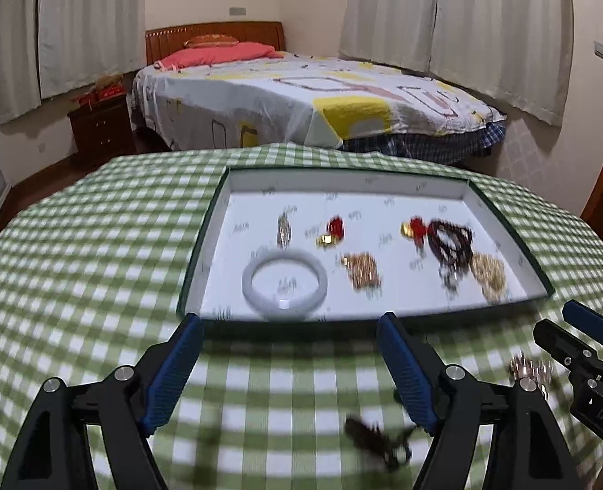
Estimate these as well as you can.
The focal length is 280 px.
Of the two, the surface at 348,273 and the surface at 363,425, which is closest to the camera?

The surface at 363,425

Where along the depth axis is the surface at 261,268, counting from the camera? No need to be exact.

9 in

Depth of the surface at 207,28 from the viewer? No need to be exact.

70 in

Depth of the surface at 332,57 from the viewer? No need to be exact.

78 in

If you measured from the camera, would the surface at 119,379 or the surface at 222,210 be closer?

The surface at 119,379

